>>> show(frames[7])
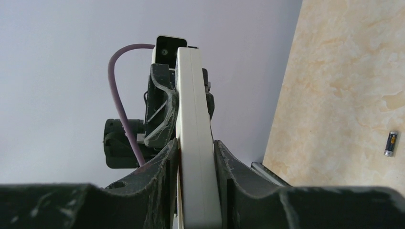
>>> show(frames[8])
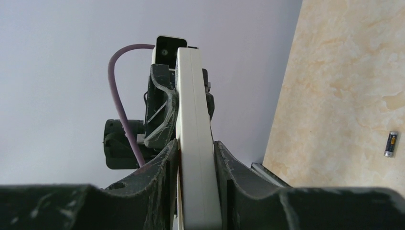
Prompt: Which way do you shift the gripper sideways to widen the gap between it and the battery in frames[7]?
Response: left

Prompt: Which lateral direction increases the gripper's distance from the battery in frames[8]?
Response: left

